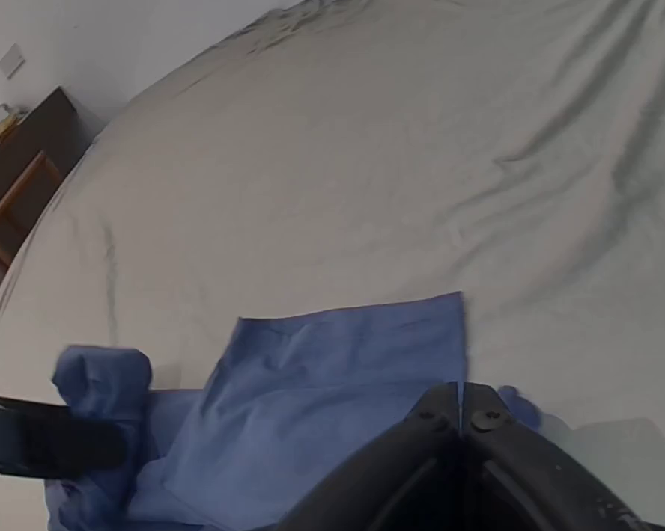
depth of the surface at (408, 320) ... 0.29 meters
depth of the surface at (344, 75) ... 0.62 meters
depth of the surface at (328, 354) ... 0.30 meters
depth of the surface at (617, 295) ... 0.22 meters
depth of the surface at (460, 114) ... 0.41 meters
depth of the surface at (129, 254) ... 0.59 meters
